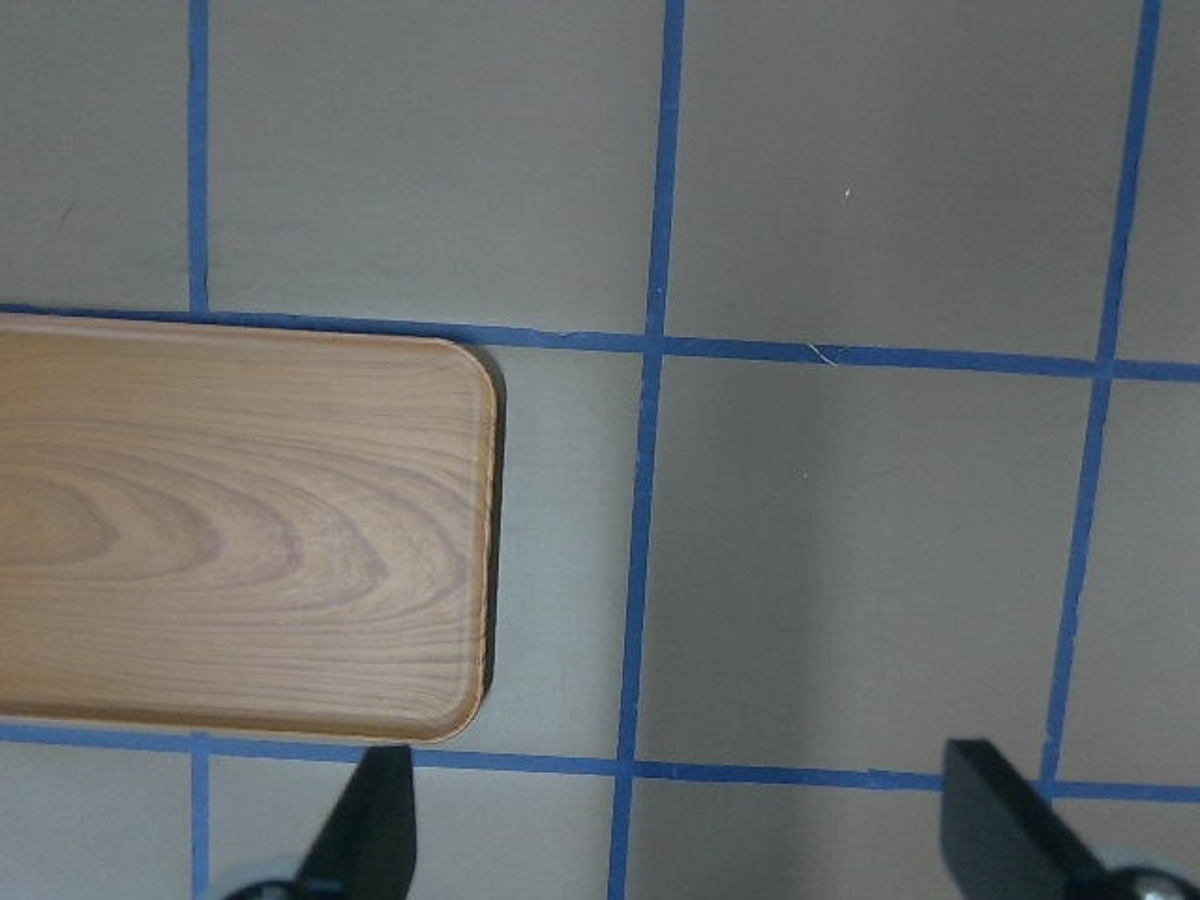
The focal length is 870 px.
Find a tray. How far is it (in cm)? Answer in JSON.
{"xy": [225, 525], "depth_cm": 48.3}
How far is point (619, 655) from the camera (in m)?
0.493
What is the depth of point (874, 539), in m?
0.484
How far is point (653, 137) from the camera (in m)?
0.458
